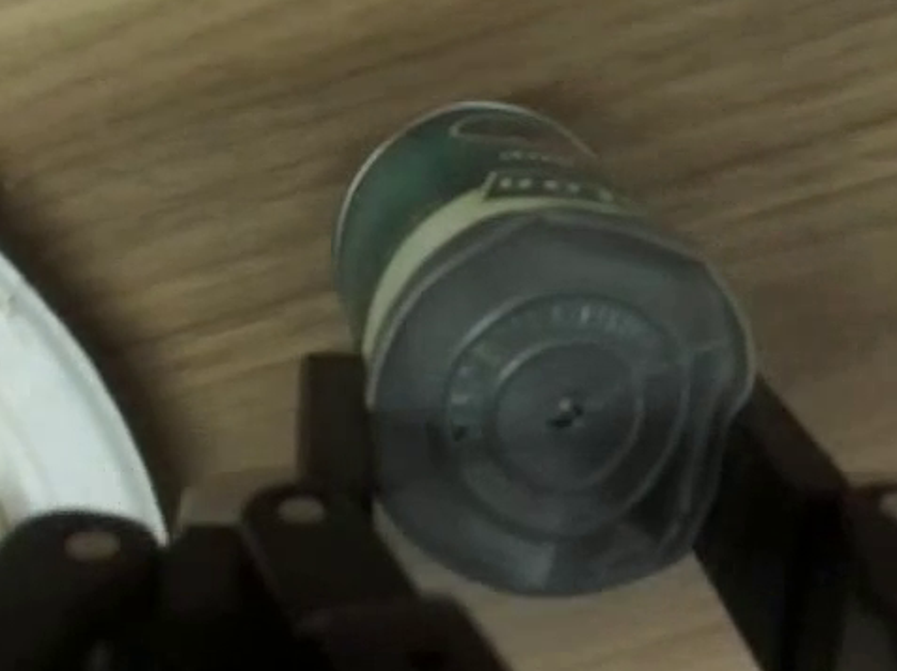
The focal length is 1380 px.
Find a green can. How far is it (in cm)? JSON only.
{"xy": [551, 361], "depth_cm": 14.8}
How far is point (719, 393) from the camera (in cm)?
15.0
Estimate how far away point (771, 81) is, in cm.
22.4
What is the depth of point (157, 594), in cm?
11.8
